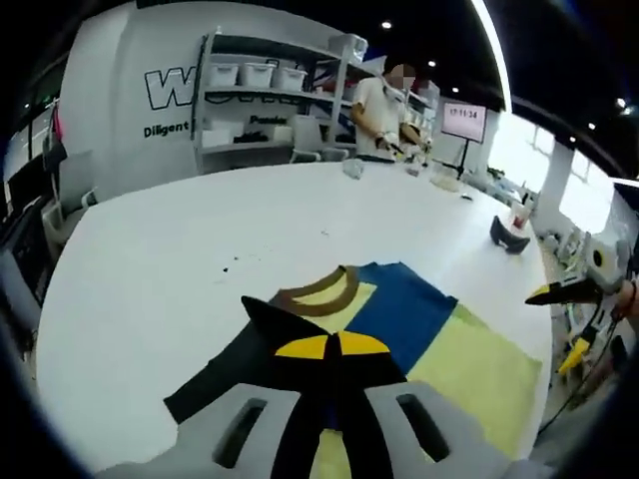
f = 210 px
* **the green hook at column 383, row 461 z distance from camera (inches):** Not in this picture
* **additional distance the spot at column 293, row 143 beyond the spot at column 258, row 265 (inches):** 63.3
